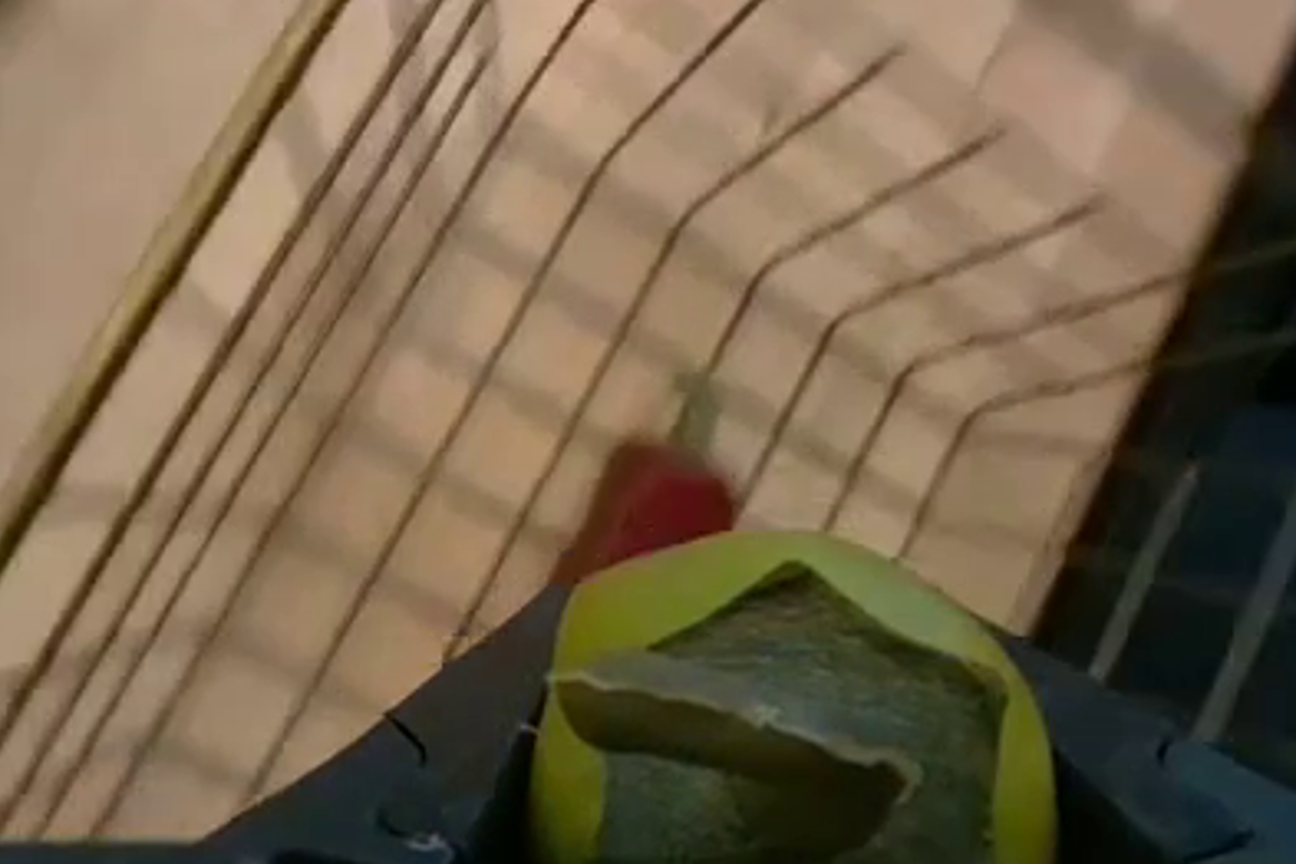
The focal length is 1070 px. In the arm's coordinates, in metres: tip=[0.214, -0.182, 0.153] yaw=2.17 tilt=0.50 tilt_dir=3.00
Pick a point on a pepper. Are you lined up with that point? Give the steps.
Pepper: at (793, 783)
Where the gripper would land: (426, 532)
Error right in the image ≈ -0.014 m, after correcting for the viewing angle (in raw pixels, the point is right of the landing spot)
Error up in the image ≈ -0.003 m
Image right, in the arm's axes = (cos(yaw), sin(yaw)) = (cos(2.17), sin(2.17)) = (-0.564, 0.826)
Image up, in the arm's axes = (-sin(yaw), cos(yaw)) = (-0.826, -0.564)
Move = error right · image right + error up · image up = -0.014 · (-0.564, 0.826) + (-0.003) · (-0.826, -0.564) = (0.010, -0.010) m
New position = tip + move = (0.214, -0.182) + (0.010, -0.010) = (0.224, -0.192) m
Distance to move = √(0.010² + (-0.010)²) = 0.014 m
Lined up (within 0.02 m)? 0.014 < 0.02, so yes
